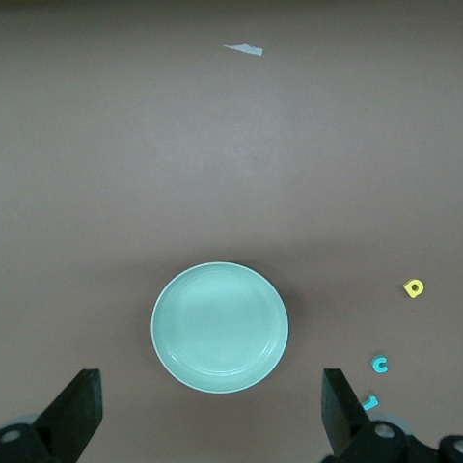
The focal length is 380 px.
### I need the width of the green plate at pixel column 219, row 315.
19.7 cm

